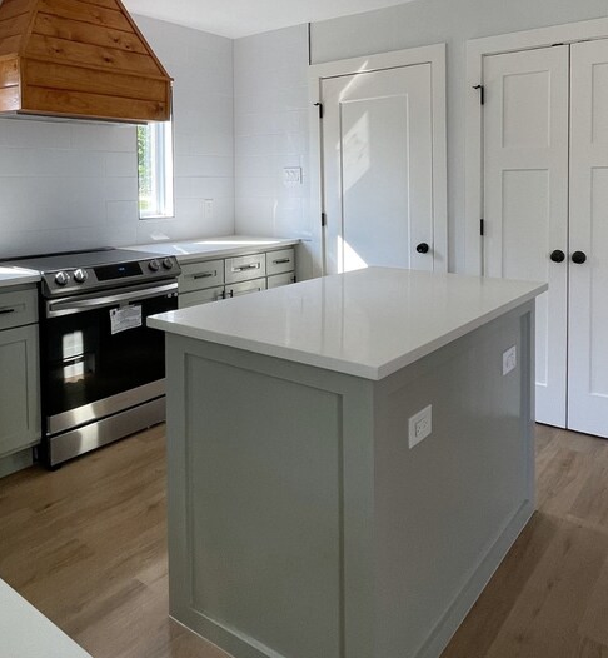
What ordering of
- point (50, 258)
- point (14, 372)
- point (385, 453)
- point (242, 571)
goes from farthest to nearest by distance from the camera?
point (50, 258), point (14, 372), point (242, 571), point (385, 453)

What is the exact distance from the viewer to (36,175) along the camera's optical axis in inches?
144

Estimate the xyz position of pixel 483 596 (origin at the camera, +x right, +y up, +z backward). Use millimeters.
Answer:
(586, -871, -2173)

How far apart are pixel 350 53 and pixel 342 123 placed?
1.39 feet

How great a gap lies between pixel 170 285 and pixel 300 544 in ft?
7.28

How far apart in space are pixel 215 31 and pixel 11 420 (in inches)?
116

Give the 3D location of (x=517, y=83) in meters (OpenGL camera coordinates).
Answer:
(1.13, 1.30, -3.45)

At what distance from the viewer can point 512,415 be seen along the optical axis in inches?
94.0

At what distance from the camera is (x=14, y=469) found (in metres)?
3.17

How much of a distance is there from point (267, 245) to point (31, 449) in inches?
74.7

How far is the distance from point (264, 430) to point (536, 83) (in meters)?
2.61

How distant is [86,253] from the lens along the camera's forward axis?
12.4 feet

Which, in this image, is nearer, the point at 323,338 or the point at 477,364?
the point at 323,338

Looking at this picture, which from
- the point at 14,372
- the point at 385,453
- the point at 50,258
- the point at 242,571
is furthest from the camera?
the point at 50,258

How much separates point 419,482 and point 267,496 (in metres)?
0.41

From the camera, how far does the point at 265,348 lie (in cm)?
164

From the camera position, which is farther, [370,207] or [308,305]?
[370,207]

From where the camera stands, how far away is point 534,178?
347cm

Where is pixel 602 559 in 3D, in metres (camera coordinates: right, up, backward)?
(1.06, -0.82, -2.36)

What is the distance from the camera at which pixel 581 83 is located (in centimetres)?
324

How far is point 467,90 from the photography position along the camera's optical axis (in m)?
3.62

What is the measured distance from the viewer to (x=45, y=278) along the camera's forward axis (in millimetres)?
3026

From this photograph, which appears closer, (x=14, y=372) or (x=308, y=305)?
(x=308, y=305)
